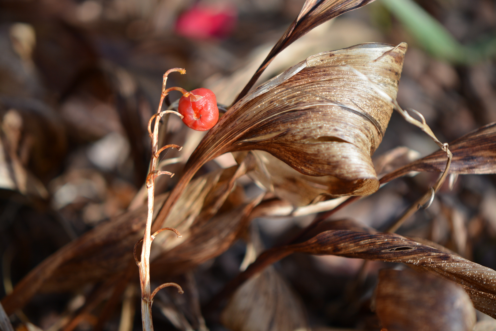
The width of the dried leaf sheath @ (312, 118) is 2.8 cm.
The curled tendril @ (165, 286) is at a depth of 7.4 cm.
